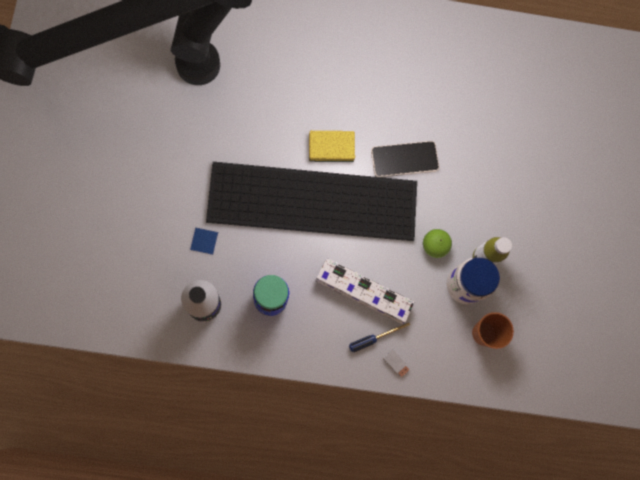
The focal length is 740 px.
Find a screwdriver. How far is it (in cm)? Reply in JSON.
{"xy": [371, 339], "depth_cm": 148.1}
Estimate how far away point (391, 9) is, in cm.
165.4
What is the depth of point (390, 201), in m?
1.545
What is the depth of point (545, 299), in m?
1.544
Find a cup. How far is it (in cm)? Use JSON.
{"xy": [493, 331], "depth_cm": 151.8}
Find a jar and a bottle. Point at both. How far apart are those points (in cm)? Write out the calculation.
Jar: pixel (473, 280), depth ≈ 142.5 cm
Bottle: pixel (494, 249), depth ≈ 143.6 cm
Difference in the image plane ≈ 7.4 cm
Depth difference = 143.6 - 142.5 = 1.1 cm
Distance = sqrt(difference in the image plane^2 + depth difference^2) = sqrt(7.4^2 + 1.1^2) = 7.5 cm
